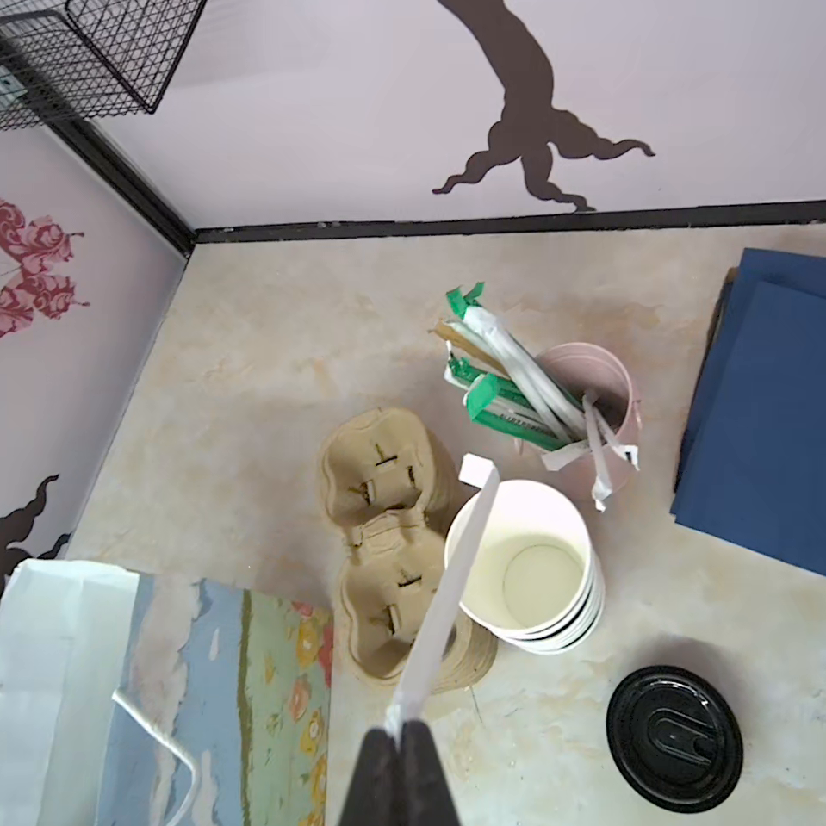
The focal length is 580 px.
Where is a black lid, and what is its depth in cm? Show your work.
Pixel: (670, 723)
Opposite edges: (623, 773), (726, 704)
Size in pixels = √((726 − 623)² + (773 − 704)²) = 124 px
Physical size ≈ 8.8 cm
Depth = focal length × physical size ÷ size in pixels = 580 × 8.8 ÷ 124 = 41.2 cm
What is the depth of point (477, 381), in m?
0.405
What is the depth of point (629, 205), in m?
0.666
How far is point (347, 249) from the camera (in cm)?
78.6
